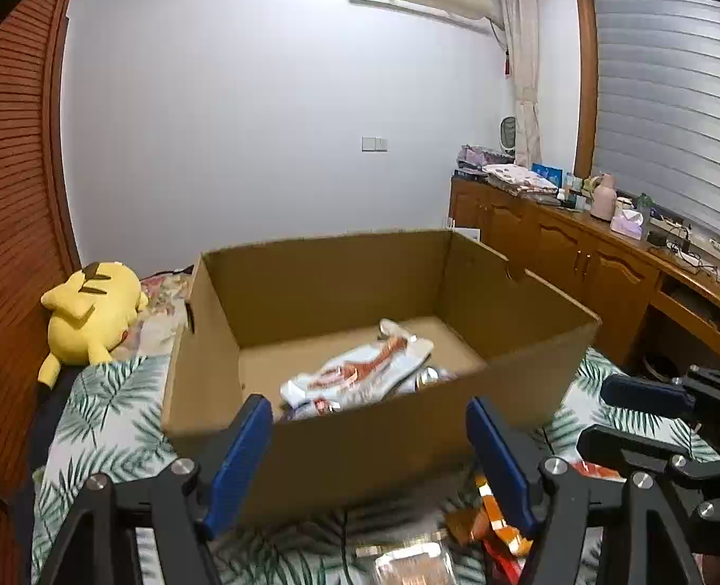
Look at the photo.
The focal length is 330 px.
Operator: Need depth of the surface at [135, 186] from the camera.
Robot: 150.2 cm
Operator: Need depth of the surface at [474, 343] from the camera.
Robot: 37.9 cm
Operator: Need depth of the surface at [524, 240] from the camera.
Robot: 161.5 cm
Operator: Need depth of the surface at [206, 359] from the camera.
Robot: 22.7 cm
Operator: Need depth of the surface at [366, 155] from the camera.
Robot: 191.9 cm
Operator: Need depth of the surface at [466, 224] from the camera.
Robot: 210.2 cm
